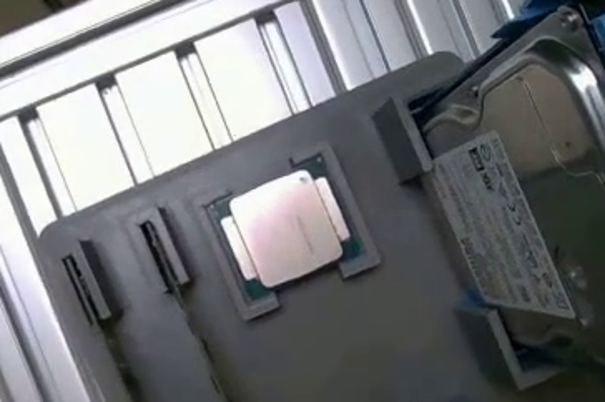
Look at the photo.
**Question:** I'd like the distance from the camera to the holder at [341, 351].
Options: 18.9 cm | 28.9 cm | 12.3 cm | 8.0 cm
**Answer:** 28.9 cm

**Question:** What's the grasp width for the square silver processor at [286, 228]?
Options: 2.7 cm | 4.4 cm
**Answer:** 4.4 cm

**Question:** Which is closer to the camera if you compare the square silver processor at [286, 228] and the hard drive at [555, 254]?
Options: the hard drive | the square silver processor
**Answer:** the hard drive

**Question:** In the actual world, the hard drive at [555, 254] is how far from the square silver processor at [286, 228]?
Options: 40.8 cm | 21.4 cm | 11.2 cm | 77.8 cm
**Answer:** 11.2 cm

